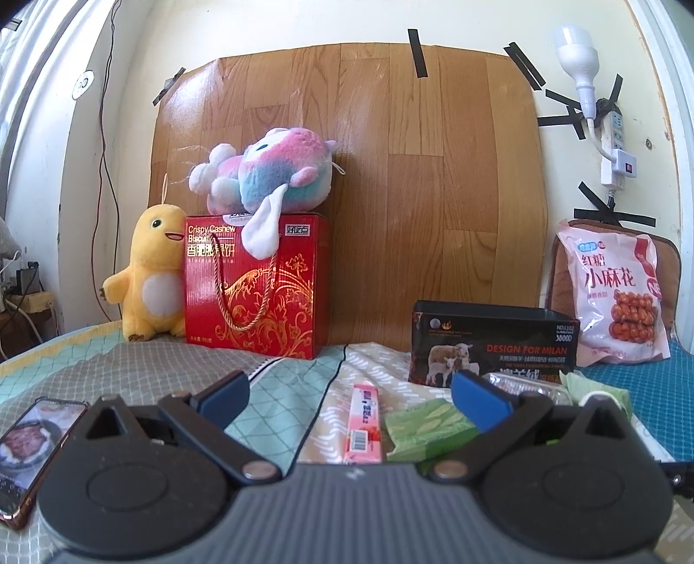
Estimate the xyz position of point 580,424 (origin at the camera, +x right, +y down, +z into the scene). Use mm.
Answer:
(59, 33, 65)

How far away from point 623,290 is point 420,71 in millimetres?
478

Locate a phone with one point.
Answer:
(26, 447)

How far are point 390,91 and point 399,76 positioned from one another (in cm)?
3.6

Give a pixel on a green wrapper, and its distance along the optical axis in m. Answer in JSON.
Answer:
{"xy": [427, 427], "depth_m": 0.199}

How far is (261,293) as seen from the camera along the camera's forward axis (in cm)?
41.8

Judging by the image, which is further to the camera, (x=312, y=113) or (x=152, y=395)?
(x=312, y=113)

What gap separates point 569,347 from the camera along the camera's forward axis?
11.89 inches

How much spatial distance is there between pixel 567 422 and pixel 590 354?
412 millimetres

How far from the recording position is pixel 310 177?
0.366m

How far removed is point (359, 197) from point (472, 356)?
29.6 cm

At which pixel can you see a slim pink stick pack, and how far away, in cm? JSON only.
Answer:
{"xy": [363, 421], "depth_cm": 22.4}

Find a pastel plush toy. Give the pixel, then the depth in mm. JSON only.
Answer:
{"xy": [269, 169], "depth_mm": 359}

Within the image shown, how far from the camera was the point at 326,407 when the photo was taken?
277mm

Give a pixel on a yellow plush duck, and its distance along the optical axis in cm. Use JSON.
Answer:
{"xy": [150, 273], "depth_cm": 41.1}

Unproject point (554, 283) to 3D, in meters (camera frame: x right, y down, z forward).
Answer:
(0.333, -0.026, 0.466)

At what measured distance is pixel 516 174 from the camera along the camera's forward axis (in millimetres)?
438

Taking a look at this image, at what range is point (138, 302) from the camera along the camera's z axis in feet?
1.336

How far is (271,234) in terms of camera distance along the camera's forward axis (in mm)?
355

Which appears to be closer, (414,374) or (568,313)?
(414,374)

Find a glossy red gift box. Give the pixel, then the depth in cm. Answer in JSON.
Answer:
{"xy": [254, 286], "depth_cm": 41.9}

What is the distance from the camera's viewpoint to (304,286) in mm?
413

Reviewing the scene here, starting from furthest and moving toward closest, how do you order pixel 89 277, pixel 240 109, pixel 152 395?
1. pixel 89 277
2. pixel 240 109
3. pixel 152 395
